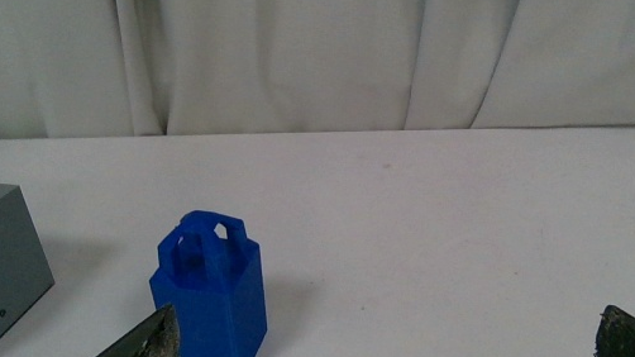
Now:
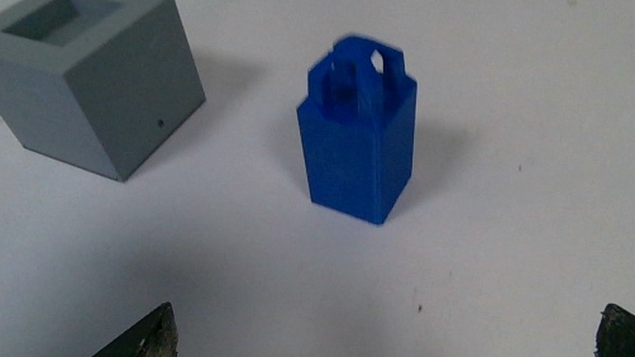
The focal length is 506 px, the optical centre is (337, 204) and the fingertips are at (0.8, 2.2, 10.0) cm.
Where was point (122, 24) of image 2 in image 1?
out of view
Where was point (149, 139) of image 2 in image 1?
out of view
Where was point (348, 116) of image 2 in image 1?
[198, 282]
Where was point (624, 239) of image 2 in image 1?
[456, 356]
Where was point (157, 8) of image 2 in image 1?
[2, 199]
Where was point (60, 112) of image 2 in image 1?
out of view
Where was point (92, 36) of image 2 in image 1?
out of view
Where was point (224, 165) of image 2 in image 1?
[75, 347]
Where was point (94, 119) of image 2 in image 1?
out of view
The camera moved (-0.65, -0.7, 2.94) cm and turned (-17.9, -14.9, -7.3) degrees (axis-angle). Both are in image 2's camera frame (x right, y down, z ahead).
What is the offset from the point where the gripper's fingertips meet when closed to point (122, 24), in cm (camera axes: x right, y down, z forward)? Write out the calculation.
Same point in image 1: out of view, so can't triangulate
Depth ≈ 28.2 cm
Right of the camera = (x - centre x) * depth / focal length = (122 - 337) * 28.2 / 506 = -12.0 cm
Down from the camera = (y - centre y) * depth / focal length = (24 - 204) * 28.2 / 506 = -10.0 cm
From the fingertips = (right, down, depth) - fingertips = (-12.0, -10.0, 28.2) - (0.8, 2.2, 10.0) = (-12.8, -12.2, 18.2) cm
Would closing now pinch that exact spot? no
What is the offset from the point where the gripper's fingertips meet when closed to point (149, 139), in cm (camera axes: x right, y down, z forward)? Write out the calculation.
Same point in image 1: out of view, so can't triangulate
Depth ≈ 32.8 cm
Right of the camera = (x - centre x) * depth / focal length = (149 - 337) * 32.8 / 506 = -12.2 cm
Down from the camera = (y - centre y) * depth / focal length = (139 - 204) * 32.8 / 506 = -4.2 cm
From the fingertips = (right, down, depth) - fingertips = (-12.2, -4.2, 32.8) - (0.8, 2.2, 10.0) = (-13.0, -6.4, 22.8) cm
Would closing now pinch that exact spot? no
